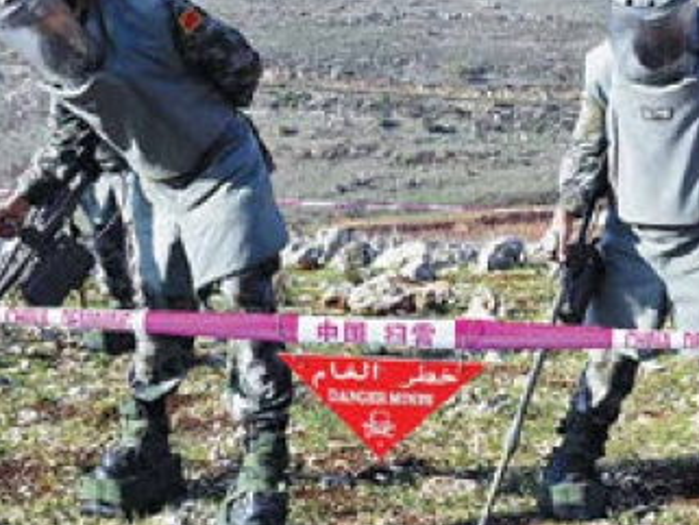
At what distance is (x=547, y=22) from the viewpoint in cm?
5296

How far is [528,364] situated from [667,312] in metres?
3.20

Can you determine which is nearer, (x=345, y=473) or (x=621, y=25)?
(x=621, y=25)

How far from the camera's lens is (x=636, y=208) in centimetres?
590

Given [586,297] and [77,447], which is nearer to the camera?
[586,297]

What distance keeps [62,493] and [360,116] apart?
30.4 m

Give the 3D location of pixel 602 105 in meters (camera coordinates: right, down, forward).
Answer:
(1.11, -0.69, 5.96)

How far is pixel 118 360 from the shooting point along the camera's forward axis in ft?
30.8

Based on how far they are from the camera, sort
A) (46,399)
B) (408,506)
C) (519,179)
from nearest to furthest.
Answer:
1. (408,506)
2. (46,399)
3. (519,179)

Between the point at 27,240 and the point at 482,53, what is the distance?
139 ft

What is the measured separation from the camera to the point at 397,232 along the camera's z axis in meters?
24.0

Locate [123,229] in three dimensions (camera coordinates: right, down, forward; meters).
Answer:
(-1.46, -0.21, 8.96)

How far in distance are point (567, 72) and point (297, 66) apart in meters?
8.90

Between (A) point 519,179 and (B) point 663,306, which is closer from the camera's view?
(B) point 663,306

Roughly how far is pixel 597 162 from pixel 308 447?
2442 millimetres

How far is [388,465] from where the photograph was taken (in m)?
7.11

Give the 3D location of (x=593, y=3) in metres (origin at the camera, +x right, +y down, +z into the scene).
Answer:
(10.60, -11.27, 58.72)

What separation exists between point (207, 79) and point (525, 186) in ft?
77.3

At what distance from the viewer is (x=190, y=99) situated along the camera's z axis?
5706 mm

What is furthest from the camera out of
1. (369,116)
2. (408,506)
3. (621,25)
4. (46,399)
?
(369,116)

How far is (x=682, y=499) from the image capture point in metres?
6.54

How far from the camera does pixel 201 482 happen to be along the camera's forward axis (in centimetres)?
689

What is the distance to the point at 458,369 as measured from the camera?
5858mm
